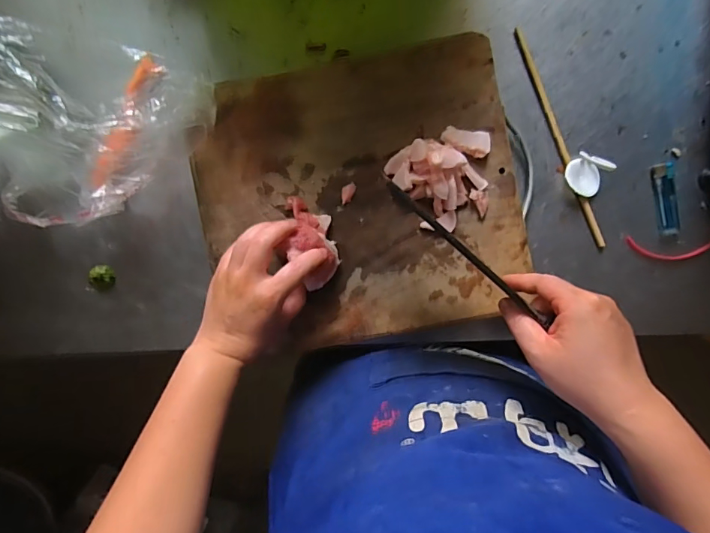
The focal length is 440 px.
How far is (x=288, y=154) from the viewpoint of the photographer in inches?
19.43

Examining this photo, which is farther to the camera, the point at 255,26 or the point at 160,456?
the point at 255,26

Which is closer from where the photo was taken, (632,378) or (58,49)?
(632,378)

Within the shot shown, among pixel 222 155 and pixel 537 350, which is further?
pixel 222 155

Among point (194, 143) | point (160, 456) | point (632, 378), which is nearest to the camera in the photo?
point (632, 378)

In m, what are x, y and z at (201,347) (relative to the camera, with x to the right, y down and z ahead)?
(-0.145, 0.077, 0.419)

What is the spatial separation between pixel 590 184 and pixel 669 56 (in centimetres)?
17.1

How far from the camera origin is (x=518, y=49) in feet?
1.660

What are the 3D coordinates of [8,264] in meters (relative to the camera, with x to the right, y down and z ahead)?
(-0.427, -0.002, 0.545)

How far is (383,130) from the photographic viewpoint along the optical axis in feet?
1.605

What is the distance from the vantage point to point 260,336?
0.427 metres

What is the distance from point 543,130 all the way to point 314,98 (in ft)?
0.872

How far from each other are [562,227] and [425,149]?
0.631 ft

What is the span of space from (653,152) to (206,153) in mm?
512

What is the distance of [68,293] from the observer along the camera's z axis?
528 mm

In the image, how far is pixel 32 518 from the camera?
3.903 ft

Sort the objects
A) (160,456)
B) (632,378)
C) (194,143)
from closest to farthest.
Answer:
(632,378) → (160,456) → (194,143)

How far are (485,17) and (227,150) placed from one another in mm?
334

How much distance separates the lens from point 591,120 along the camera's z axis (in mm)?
512

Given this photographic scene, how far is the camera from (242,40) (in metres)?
0.518

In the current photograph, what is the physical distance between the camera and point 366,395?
41.9 centimetres

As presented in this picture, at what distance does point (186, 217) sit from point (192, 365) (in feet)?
0.628

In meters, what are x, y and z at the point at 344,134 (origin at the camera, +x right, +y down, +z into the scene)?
(-0.012, -0.146, 0.490)
